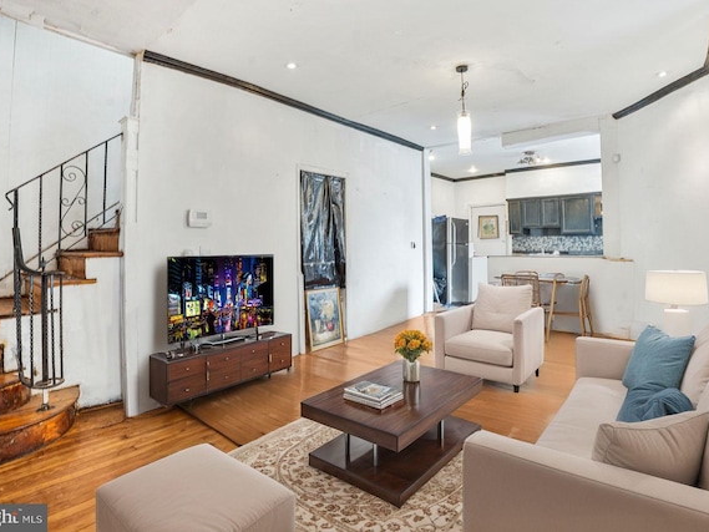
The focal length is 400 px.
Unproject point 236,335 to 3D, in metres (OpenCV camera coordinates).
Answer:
(-1.18, 0.70, 4.01)

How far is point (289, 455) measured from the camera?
2500mm

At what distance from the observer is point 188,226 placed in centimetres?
370

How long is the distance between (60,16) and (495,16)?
3.19 metres

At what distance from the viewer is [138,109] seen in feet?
11.1

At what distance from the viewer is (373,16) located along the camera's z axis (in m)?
3.02

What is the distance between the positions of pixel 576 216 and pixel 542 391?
246 inches

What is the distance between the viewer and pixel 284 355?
13.2 feet

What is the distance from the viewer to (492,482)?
140 centimetres

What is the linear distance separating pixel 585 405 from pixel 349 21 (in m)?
3.08

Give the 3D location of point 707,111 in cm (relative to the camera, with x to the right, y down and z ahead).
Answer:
(354, -155, 397)

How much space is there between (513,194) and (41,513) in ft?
31.0

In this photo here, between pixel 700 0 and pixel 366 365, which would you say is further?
pixel 366 365

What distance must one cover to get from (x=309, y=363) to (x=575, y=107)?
4626mm

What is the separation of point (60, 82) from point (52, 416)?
3.28 meters

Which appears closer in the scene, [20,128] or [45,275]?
[45,275]

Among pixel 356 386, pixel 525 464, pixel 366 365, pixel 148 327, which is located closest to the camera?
pixel 525 464

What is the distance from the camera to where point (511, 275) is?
19.3 feet

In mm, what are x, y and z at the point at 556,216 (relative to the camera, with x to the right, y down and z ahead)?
(4411, -1087, 8688)

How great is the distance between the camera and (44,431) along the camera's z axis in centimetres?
267

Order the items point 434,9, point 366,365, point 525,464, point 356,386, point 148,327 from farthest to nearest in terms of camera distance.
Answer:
point 366,365 → point 148,327 → point 434,9 → point 356,386 → point 525,464

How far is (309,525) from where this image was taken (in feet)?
6.14

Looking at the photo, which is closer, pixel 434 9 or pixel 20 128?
pixel 434 9
